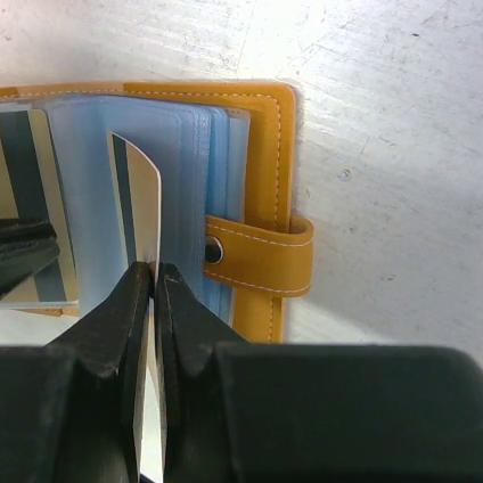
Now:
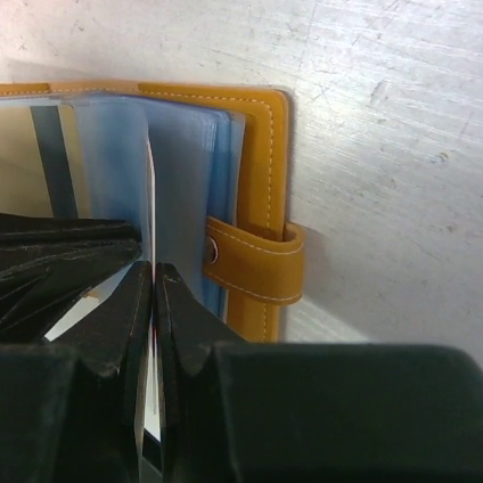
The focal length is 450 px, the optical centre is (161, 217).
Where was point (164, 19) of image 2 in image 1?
[100, 38]
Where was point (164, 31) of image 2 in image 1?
[100, 49]
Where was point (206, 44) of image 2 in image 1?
[143, 66]
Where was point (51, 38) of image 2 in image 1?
out of view
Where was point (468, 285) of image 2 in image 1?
[367, 275]
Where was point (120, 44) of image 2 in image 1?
[51, 58]
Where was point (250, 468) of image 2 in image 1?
on the gripper
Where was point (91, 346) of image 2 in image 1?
on the gripper
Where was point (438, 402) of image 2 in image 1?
on the gripper
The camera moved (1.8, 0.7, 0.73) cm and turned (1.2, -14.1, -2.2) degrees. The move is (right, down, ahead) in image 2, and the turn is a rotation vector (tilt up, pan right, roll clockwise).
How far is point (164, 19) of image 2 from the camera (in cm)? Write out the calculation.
In image 1: (100, 38)
Lens distortion: small
With the camera's turn undone = (100, 38) rotated by (-1.2, 14.1, 2.2) degrees = (218, 49)
Parallax in x = 218 - 164 = 54 px
Pixels from centre = 218 - 161 = 57 px
Depth = (focal length · move right - pixels from centre · move ahead) / parallax = (450 · 1.8 - 57 · 0.73) / 54 = (810 - 41.61) / 54 = 768.39 / 54 = 14.2 cm
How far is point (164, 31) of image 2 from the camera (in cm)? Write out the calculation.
In image 1: (100, 49)
Lens distortion: small
With the camera's turn undone = (100, 49) rotated by (-1.2, 14.1, 2.2) degrees = (218, 60)
Parallax in x = 218 - 164 = 54 px
Pixels from centre = 218 - 161 = 57 px
Depth = (focal length · move right - pixels from centre · move ahead) / parallax = (450 · 1.8 - 57 · 0.73) / 54 = (810 - 41.61) / 54 = 768.39 / 54 = 14.2 cm
